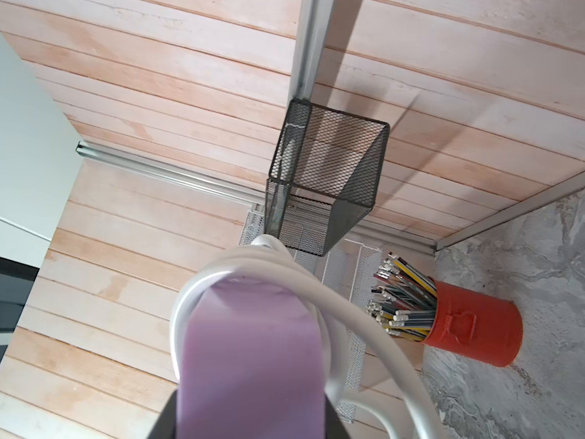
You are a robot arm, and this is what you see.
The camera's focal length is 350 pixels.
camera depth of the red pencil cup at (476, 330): 47.5cm
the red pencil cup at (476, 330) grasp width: 11.6cm
